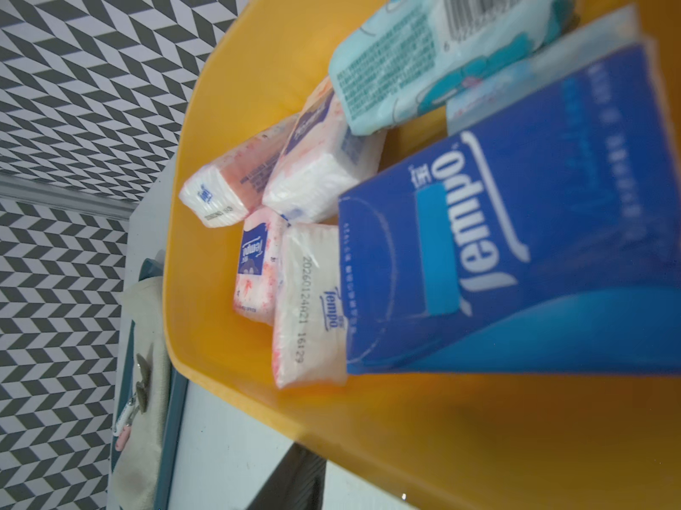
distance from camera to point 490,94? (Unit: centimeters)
8.8

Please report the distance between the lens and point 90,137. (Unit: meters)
0.468

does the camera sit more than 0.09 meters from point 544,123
Nope

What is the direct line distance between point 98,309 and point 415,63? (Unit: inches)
30.0

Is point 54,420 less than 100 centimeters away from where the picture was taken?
Yep

